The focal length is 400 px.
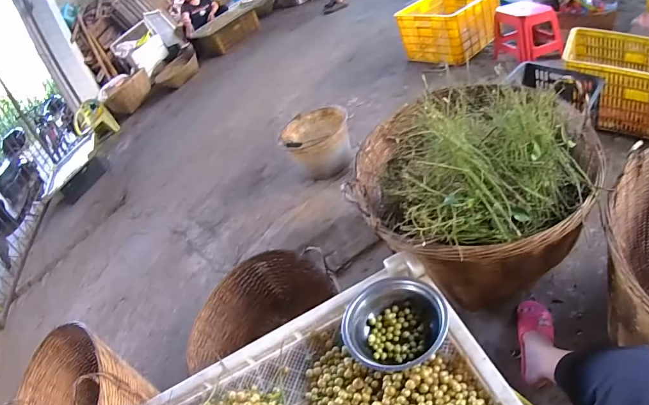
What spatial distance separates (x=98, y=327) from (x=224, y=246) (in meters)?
0.889

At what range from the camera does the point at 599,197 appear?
0.625 metres

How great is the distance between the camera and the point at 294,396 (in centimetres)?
68.8

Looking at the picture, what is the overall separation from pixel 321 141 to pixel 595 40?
1272 millimetres

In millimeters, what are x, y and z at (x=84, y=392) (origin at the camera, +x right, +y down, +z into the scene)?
(-878, 599, 1069)

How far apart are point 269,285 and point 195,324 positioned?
27.2cm

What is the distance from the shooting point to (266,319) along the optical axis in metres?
1.248

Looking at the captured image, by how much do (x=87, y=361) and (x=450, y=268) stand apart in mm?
1194

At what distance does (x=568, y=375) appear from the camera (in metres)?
0.579

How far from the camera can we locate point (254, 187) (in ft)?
6.005

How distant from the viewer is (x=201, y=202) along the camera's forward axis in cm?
201.6

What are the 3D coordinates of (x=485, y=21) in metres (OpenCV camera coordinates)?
(0.850, -1.068, 1.952)

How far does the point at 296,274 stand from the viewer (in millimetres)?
1205

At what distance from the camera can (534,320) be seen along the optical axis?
2.778ft

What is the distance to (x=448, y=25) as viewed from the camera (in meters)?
1.804

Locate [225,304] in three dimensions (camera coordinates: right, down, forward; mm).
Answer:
(-321, 307, 1188)
